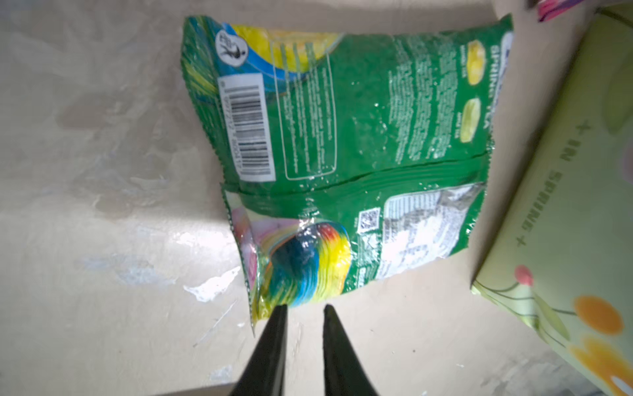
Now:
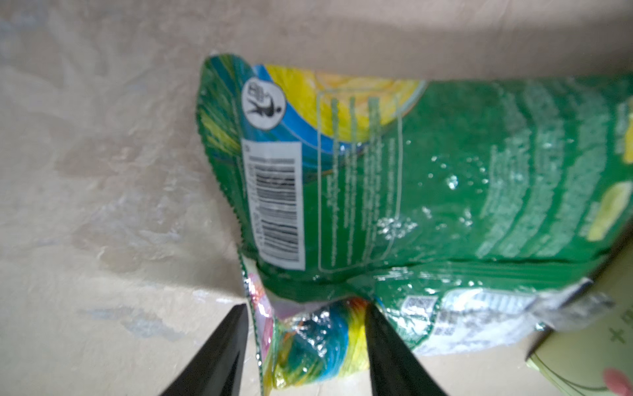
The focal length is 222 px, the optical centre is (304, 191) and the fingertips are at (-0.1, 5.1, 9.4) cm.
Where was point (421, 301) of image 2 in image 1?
[370, 215]
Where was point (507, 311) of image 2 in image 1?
[426, 207]
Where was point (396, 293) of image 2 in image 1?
[351, 211]
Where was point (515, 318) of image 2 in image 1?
[434, 214]
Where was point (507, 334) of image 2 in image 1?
[437, 236]
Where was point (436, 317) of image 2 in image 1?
[382, 228]
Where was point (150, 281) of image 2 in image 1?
[141, 227]
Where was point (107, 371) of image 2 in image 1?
[102, 326]
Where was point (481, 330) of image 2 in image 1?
[416, 230]
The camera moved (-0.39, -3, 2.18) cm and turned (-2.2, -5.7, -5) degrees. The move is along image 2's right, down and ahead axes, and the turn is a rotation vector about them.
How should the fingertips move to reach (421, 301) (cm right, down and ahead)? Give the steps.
Same point in image 1: (370, 215)
Lens distortion: small
Without the rotation = (370, 215) rotated by (2.2, 5.7, 5) degrees = (392, 214)
Shift in y = 214 − 301 = -87 px
Pixels from centre = 214 − 191 = 23 px
Depth = (focal length × move down − pixels from centre × move ahead) ÷ shift = (222 × (-3) − 23 × 2.18) ÷ (-87) = (-666 − 50.14) ÷ (-87) = -716.14 ÷ (-87) = 8.2 cm
Right of the camera ≈ 4.4 cm
Down from the camera ≈ 3.8 cm
Offset = (right, down, depth) − fingertips = (4.4, 3.8, 8.2) − (-0.1, 5.1, 9.4) = (4.5, -1.3, -1.2) cm
Between the fingers? maybe
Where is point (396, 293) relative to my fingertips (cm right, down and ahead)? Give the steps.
Same point in image 1: (351, 211)
Lens distortion: small
Without the rotation = (351, 211) rotated by (2.2, 5.7, 5) degrees = (373, 208)
Shift in y = 208 − 293 = -85 px
Pixels from centre = 208 − 191 = 17 px
Depth = (focal length × move down − pixels from centre × move ahead) ÷ shift = (222 × (-3) − 17 × 2.18) ÷ (-85) = (-666 − 37.06) ÷ (-85) = -703.06 ÷ (-85) = 8.3 cm
Right of the camera ≈ 3.4 cm
Down from the camera ≈ 3.6 cm
Offset = (right, down, depth) − fingertips = (3.4, 3.6, 8.3) − (-0.1, 5.1, 9.4) = (3.5, -1.5, -1.1) cm
Between the fingers? no
